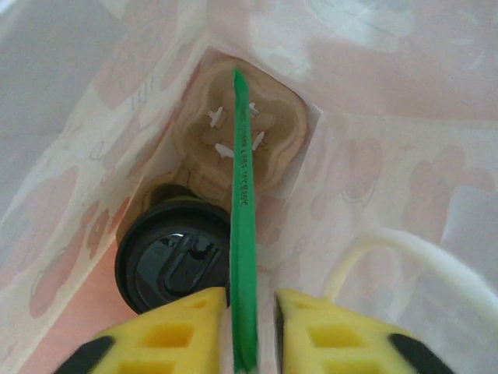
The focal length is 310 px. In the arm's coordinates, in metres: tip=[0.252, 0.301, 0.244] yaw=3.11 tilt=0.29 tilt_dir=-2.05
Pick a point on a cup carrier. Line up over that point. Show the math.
Cup carrier: at (271, 141)
Going straight down, the gripper lands at: (250, 303)
Error right in the picture ≈ 0.050 m
Error up in the picture ≈ 0.040 m
Picture right, in the arm's axes = (cos(yaw), sin(yaw)) = (cos(3.11), sin(3.11)) = (-1.000, 0.032)
Picture up, in the arm's axes = (-sin(yaw), cos(yaw)) = (-0.032, -1.000)
Move = error right · picture right + error up · picture up = 0.050 · (-1.000, 0.032) + 0.040 · (-0.032, -1.000) = (-0.051, -0.038) m
Target = tip + move = (0.252, 0.301) + (-0.051, -0.038) = (0.201, 0.263) m
Length of the move = √((-0.051)² + (-0.038)²) = 0.064 m
Lined up to begin with (within 0.02 m)? 0.064 ≥ 0.02, so no
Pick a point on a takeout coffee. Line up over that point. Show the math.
Takeout coffee: at (176, 266)
Going straight down, the gripper lands at: (250, 303)
Error right in the picture ≈ -0.034 m
Error up in the picture ≈ -0.033 m (measured in the arm's xy plane; from this camera angle, the point appears above the landing spot)
Picture right, in the arm's axes = (cos(yaw), sin(yaw)) = (cos(3.11), sin(3.11)) = (-1.000, 0.032)
Picture up, in the arm's axes = (-sin(yaw), cos(yaw)) = (-0.032, -1.000)
Move = error right · picture right + error up · picture up = -0.034 · (-1.000, 0.032) + (-0.033) · (-0.032, -1.000) = (0.035, 0.032) m
Target = tip + move = (0.252, 0.301) + (0.035, 0.032) = (0.287, 0.333) m
Length of the move = √(0.035² + 0.032²) = 0.047 m
Lined up to begin with (within 0.02 m)? 0.047 ≥ 0.02, so no
